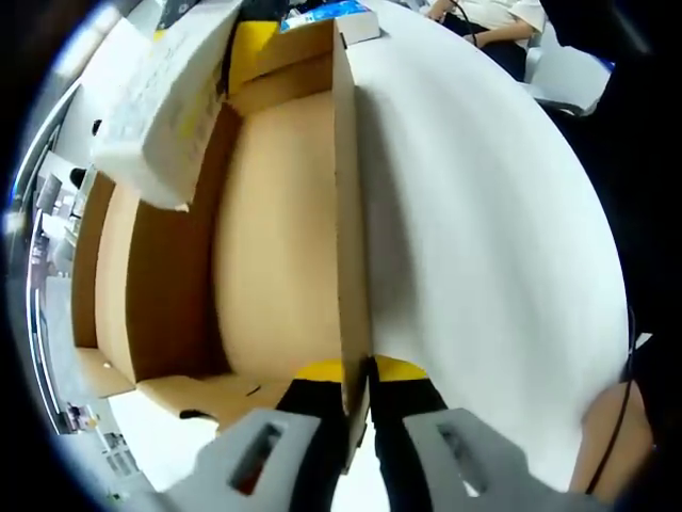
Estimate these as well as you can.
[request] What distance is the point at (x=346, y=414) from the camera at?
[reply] 6.2 cm
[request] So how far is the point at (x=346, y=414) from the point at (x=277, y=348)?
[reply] 11.3 cm
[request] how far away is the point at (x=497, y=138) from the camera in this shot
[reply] 15.6 cm
